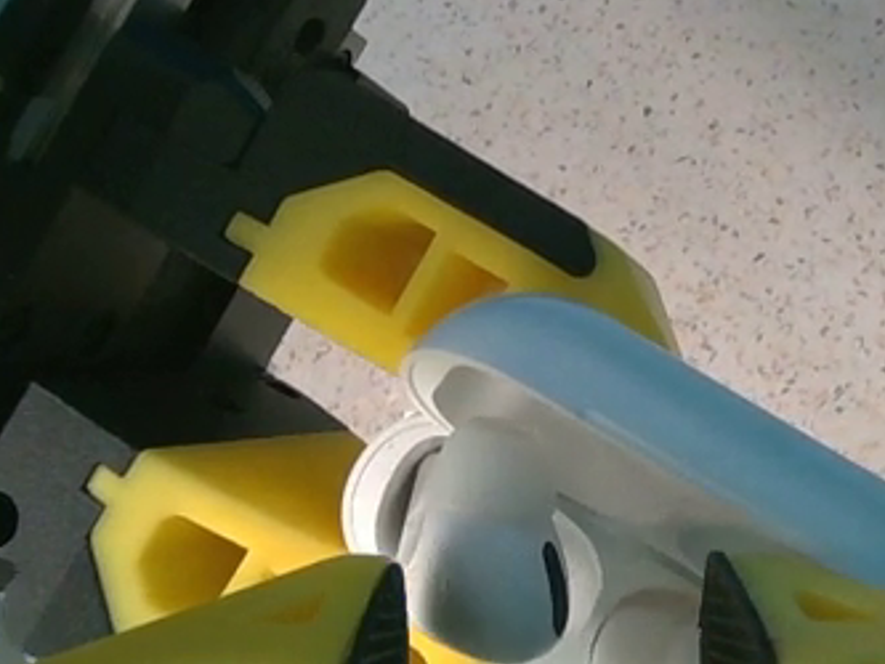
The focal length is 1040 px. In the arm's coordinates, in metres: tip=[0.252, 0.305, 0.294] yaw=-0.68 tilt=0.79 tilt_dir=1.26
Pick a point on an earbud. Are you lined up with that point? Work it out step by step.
Earbud: pixel (482, 559)
Going straight down, the gripper lands at: (567, 600)
Gap right in the image ~ -0.008 m
Gap up in the image ~ 0.003 m
Image right, in the arm's axes = (cos(yaw), sin(yaw)) = (cos(-0.68), sin(-0.68)) = (0.778, -0.629)
Image up, in the arm's axes = (-sin(yaw), cos(yaw)) = (0.629, 0.778)
Move = gap right * image right + gap up * image up = -0.008 * (0.778, -0.629) + 0.003 * (0.629, 0.778) = (-0.004, 0.007) m
New position = tip + move = (0.252, 0.305) + (-0.004, 0.007) = (0.248, 0.312) m
Distance to move = sqrt((-0.004)**2 + 0.007**2) = 0.008 m
Lined up (within 0.02 m)? 0.008 < 0.02, so yes
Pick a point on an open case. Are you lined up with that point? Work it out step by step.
Open case: pixel (750, 458)
Going straight down, the gripper lands at: (567, 600)
Gap right in the image ~ 0.018 m
Gap up in the image ~ 0.012 m
Image right, in the arm's axes = (cos(yaw), sin(yaw)) = (cos(-0.68), sin(-0.68)) = (0.778, -0.629)
Image up, in the arm's axes = (-sin(yaw), cos(yaw)) = (0.629, 0.778)
Move = gap right * image right + gap up * image up = 0.018 * (0.778, -0.629) + 0.012 * (0.629, 0.778) = (0.022, -0.002) m
New position = tip + move = (0.252, 0.305) + (0.022, -0.002) = (0.274, 0.303) m
Distance to move = sqrt(0.022**2 + (-0.002)**2) = 0.022 m
Lined up (within 0.02 m)? 0.022 >= 0.02, so no
